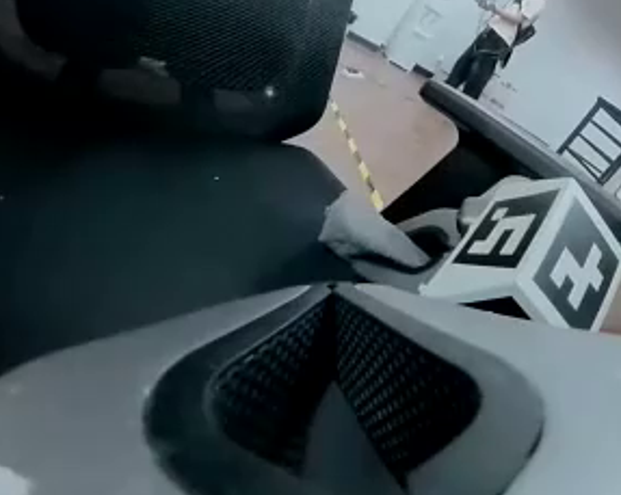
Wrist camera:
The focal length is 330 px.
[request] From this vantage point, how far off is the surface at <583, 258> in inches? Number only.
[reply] 5.3
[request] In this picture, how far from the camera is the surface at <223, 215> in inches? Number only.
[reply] 11.9
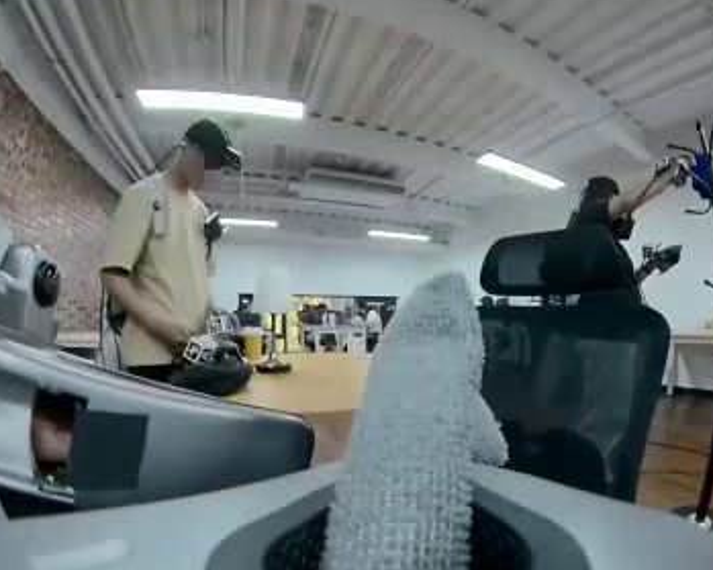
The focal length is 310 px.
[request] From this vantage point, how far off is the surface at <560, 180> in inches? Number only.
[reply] 110.1
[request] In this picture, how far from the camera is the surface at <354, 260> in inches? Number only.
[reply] 204.2
